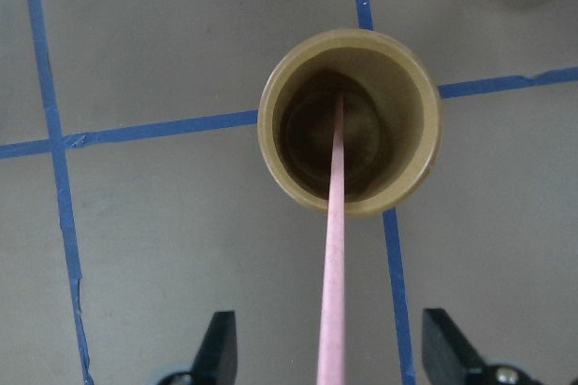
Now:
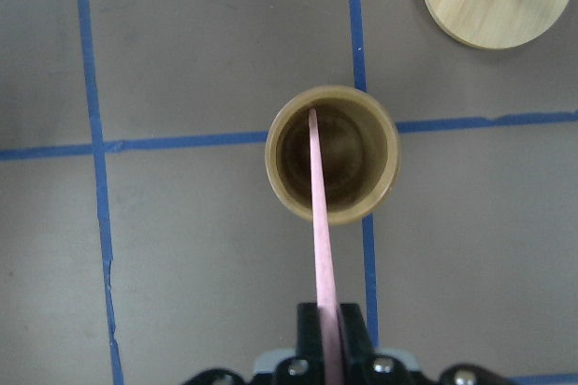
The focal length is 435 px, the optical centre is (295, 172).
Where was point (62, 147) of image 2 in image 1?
[13, 145]
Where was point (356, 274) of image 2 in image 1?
[379, 277]
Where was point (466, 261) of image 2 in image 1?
[512, 252]
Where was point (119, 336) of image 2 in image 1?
[94, 372]
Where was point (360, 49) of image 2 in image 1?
[366, 4]
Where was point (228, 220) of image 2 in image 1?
[219, 221]
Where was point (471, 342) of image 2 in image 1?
[526, 352]
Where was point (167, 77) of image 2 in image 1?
[135, 52]
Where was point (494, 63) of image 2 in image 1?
[528, 9]
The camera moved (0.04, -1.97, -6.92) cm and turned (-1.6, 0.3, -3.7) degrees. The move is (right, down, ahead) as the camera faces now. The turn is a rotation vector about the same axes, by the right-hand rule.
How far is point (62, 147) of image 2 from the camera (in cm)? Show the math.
Match in image 1: (13, 145)
Lens distortion: small
Without the rotation = (13, 145) rotated by (1.6, -0.3, 3.7) degrees = (12, 114)
Shift in x = 12 − 62 = -50 px
Pixels from centre = 12 − 295 = -283 px
Depth = (focal length × move right − pixels from centre × move ahead) / shift = (435 × 0.04 − (-283) × (-6.92)) / (-50) = (17.4 − 1958.36) / (-50) = -1940.96 / (-50) = 38.8 cm
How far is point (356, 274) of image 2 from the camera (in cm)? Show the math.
Match in image 1: (379, 277)
Lens distortion: small
Without the rotation = (379, 277) rotated by (1.6, -0.3, 3.7) degrees = (370, 269)
Shift in x = 370 − 356 = 14 px
Pixels from centre = 370 − 295 = 75 px
Depth = (focal length × move right − pixels from centre × move ahead) / shift = (435 × 0.04 − 75 × (-6.92)) / 14 = (17.4 − (-519)) / 14 = 536.4 / 14 = 38.3 cm
